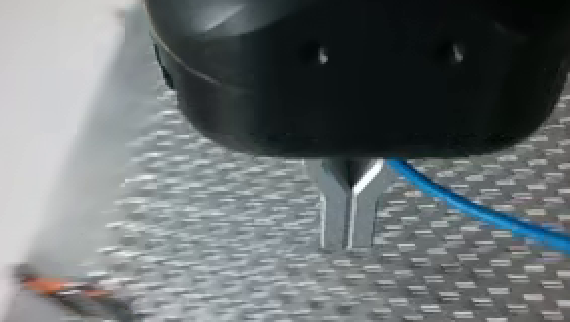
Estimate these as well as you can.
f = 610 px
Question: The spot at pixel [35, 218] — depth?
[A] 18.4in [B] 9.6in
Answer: A

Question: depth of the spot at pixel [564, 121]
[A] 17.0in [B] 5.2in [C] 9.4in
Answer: A

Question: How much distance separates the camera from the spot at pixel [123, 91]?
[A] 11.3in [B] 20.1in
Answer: B

